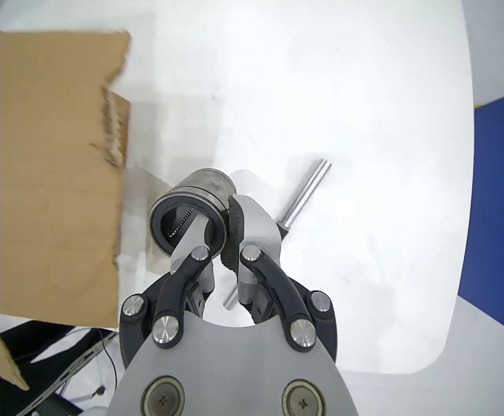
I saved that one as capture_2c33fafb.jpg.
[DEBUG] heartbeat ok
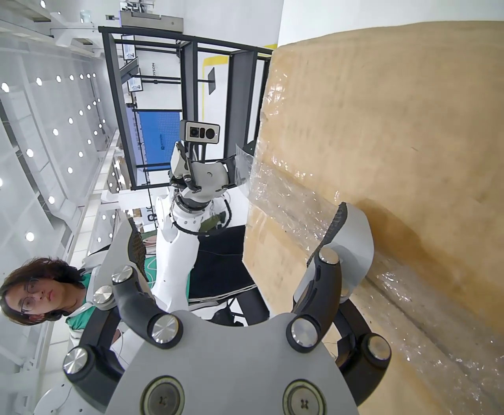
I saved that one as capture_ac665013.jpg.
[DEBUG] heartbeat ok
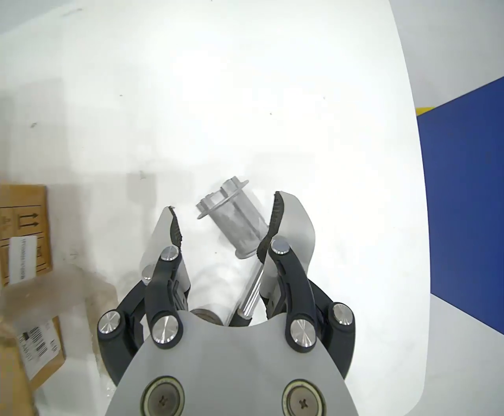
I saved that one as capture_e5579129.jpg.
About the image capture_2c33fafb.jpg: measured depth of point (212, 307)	26.6 cm.
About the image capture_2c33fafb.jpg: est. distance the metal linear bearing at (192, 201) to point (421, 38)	31.1 cm.
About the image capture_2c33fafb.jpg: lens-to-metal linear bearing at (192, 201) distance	11.2 cm.
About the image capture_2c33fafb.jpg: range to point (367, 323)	22.7 cm.
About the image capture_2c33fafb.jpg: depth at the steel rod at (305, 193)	21.5 cm.
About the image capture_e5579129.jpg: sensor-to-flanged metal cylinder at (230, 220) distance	15.7 cm.
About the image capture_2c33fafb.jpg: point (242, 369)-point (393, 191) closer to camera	Point (242, 369).
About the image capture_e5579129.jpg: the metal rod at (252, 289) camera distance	19.5 cm.
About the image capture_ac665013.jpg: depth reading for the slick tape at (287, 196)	14.6 cm.
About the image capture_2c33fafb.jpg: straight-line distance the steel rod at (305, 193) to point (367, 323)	18.6 cm.
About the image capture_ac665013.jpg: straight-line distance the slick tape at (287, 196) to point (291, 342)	10.6 cm.
